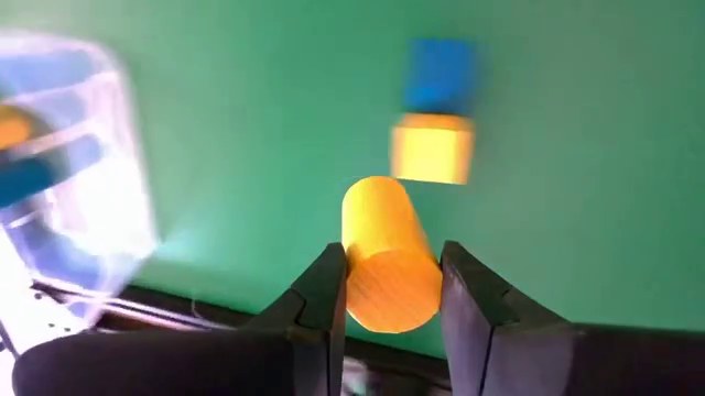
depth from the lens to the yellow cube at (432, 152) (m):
0.187
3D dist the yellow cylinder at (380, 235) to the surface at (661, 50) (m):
0.178
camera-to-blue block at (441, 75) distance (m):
0.195
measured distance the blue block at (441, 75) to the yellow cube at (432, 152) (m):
0.045
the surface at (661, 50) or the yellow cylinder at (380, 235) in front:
yellow cylinder at (380, 235)
